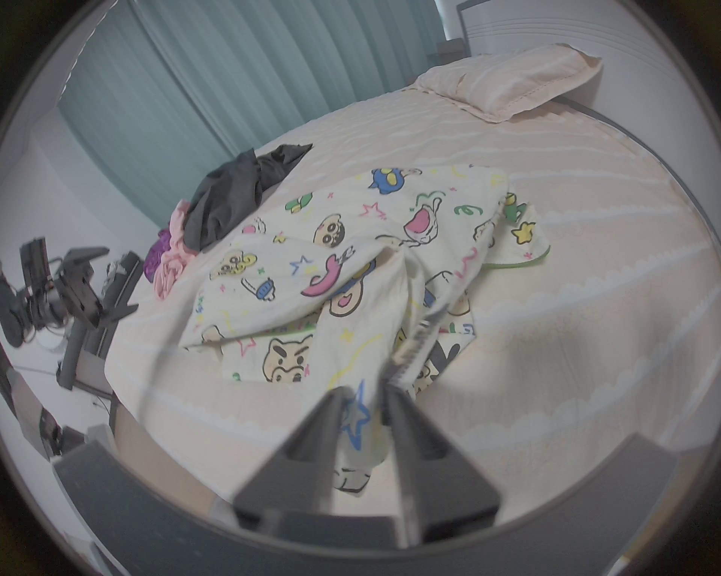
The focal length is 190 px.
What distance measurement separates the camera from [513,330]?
0.344ft

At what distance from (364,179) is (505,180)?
13.9cm

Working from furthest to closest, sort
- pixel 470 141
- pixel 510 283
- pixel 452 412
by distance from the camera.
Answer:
pixel 470 141
pixel 510 283
pixel 452 412

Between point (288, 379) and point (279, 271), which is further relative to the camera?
point (279, 271)

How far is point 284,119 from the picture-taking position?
1062 millimetres

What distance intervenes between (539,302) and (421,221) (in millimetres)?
113

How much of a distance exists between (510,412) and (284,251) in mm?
216

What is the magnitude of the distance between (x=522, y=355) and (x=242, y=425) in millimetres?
220

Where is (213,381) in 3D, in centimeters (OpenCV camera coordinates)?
(-15.8, 10.0, 16.6)

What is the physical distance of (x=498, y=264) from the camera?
12.9cm

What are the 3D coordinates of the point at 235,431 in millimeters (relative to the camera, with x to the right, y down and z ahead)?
(-111, 127, 130)

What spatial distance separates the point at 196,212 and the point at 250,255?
0.282 metres

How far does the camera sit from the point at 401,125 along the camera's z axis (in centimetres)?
35.5

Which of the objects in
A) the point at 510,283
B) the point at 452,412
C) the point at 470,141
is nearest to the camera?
the point at 452,412

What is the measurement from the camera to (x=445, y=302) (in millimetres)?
100

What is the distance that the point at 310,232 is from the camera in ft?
0.666

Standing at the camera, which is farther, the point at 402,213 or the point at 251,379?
the point at 402,213

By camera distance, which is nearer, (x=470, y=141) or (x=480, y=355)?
(x=480, y=355)

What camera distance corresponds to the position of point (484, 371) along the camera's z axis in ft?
0.329

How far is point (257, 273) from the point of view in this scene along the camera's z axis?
0.558 ft

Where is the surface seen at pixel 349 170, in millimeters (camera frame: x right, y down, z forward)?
(-18, -198, 294)

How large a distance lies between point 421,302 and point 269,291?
0.114 m

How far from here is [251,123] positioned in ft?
3.412
